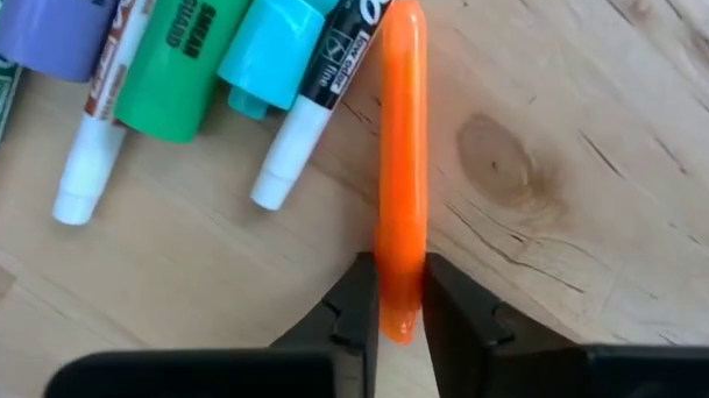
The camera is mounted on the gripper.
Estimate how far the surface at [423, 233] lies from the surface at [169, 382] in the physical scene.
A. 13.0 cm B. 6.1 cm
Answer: B. 6.1 cm
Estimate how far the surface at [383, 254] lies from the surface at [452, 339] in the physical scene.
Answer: 2.4 cm
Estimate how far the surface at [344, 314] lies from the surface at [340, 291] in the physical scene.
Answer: 1.0 cm
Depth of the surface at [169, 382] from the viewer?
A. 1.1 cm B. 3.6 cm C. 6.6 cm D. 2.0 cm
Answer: B. 3.6 cm
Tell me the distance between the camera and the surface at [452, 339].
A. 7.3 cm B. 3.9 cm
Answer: A. 7.3 cm
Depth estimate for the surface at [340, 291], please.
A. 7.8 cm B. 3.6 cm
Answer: A. 7.8 cm
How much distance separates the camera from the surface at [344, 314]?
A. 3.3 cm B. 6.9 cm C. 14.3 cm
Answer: B. 6.9 cm
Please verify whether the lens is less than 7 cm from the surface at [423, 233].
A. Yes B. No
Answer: B. No
